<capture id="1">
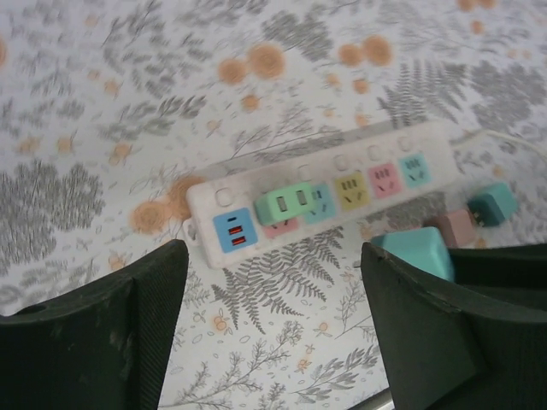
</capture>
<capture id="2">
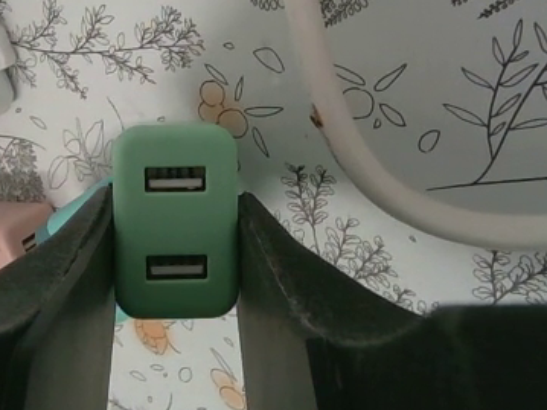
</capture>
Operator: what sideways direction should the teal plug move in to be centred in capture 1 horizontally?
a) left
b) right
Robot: a
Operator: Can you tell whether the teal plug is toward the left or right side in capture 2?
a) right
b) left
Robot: b
